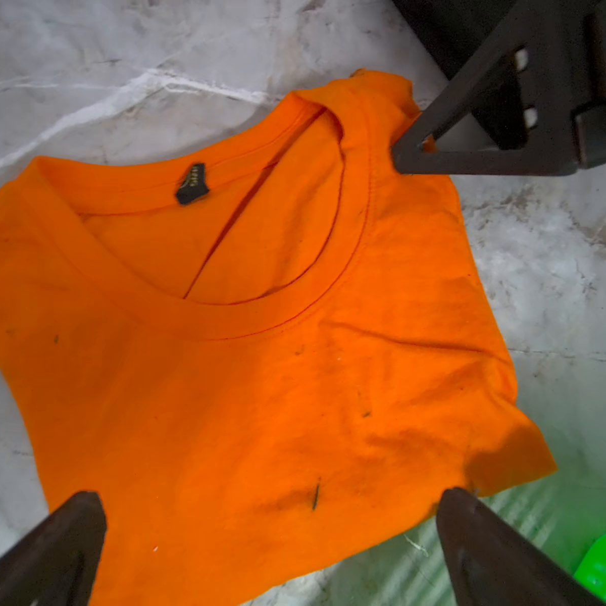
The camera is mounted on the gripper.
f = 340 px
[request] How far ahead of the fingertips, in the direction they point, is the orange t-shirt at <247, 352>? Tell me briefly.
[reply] About 3.2 inches.
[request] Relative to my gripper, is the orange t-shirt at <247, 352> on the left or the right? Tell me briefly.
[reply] Left for the orange t-shirt at <247, 352>.
